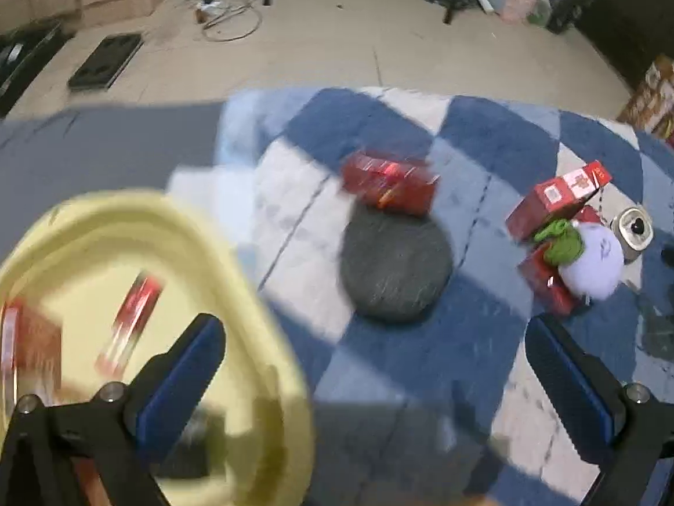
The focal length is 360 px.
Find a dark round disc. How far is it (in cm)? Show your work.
Location: (394, 266)
Edge pixels: (340, 255), (448, 278)
Size in the image = sqrt((448 - 340)^2 + (278 - 255)^2) = 110 px
Physical size ≈ 6.1 cm
Depth = focal length * physical size / size in the image = 360 * 6.1 / 110 = 20.0 cm
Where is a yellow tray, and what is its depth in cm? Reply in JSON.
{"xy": [79, 260], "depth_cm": 18.5}
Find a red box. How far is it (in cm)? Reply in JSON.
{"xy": [558, 197], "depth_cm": 22.6}
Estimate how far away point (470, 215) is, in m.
0.268
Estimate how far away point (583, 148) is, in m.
0.337
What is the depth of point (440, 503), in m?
0.161
